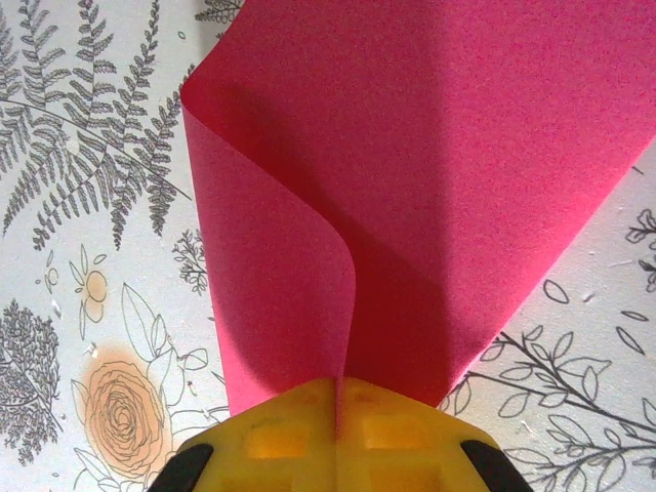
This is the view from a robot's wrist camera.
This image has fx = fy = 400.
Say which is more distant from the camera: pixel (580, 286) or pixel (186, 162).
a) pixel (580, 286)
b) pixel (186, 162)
b
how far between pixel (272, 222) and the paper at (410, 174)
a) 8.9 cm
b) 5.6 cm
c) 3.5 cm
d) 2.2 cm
c
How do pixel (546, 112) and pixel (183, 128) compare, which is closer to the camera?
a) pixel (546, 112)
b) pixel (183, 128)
a
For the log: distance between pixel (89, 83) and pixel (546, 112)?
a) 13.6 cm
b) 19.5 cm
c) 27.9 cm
a
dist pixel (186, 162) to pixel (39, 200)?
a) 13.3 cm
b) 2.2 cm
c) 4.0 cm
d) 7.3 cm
d
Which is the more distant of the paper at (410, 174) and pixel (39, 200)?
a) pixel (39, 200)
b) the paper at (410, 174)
a
